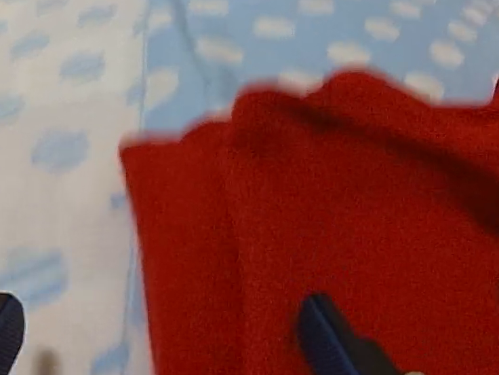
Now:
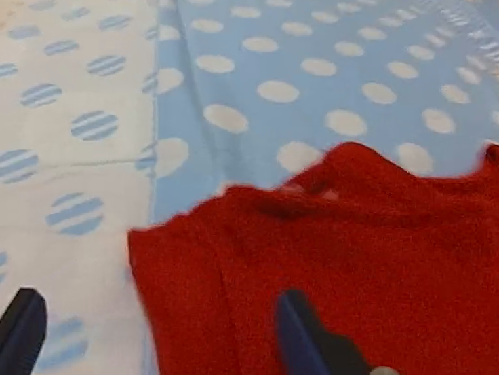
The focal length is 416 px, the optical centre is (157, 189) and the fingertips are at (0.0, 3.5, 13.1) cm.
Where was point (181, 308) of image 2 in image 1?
[167, 226]
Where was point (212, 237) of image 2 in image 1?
[209, 155]
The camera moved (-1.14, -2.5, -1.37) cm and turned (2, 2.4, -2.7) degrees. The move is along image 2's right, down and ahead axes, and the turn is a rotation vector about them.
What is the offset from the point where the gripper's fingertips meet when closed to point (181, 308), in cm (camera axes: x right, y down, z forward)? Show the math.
Match in image 1: (167, 226)
Lens distortion: small
Without the rotation = (167, 226) rotated by (-2, -2.4, 2.7) degrees = (147, 241)
Disparity in y = 241 - 308 = -67 px
Pixels from centre = 241 - 189 = 52 px
Depth = (focal length * move down - pixels from centre * move ahead) / disparity = (416 * (-2.5) - 52 * (-1.37)) / (-67) = (-1040 - (-71.24)) / (-67) = -968.76 / (-67) = 14.5 cm
Right of the camera: about 0.8 cm
Down from the camera: about 4.3 cm
From the fingertips = (right, down, depth) - fingertips = (0.8, 4.3, 14.5) - (0.0, 3.5, 13.1) = (0.8, 0.8, 1.4) cm
Would the fingertips close on that exact spot? maybe
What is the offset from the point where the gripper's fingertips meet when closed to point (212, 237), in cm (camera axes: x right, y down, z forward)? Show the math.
Match in image 1: (209, 155)
Lens distortion: small
Without the rotation = (209, 155) rotated by (-2, -2.4, 2.7) degrees = (192, 172)
Disparity in y = 172 - 237 = -65 px
Pixels from centre = 172 - 189 = -17 px
Depth = (focal length * move down - pixels from centre * move ahead) / disparity = (416 * (-2.5) - (-17) * (-1.37)) / (-65) = (-1040 - 23.29) / (-65) = -1063.29 / (-65) = 16.4 cm
Right of the camera = (x - centre x) * depth / focal length = (212 - 157) * 16.4 / 416 = 2.2 cm
Down from the camera = (y - centre y) * depth / focal length = (237 - 189) * 16.4 / 416 = 1.9 cm
From the fingertips = (right, down, depth) - fingertips = (2.2, 1.9, 16.4) - (0.0, 3.5, 13.1) = (2.2, -1.6, 3.3) cm
Would the fingertips close on that exact spot? no
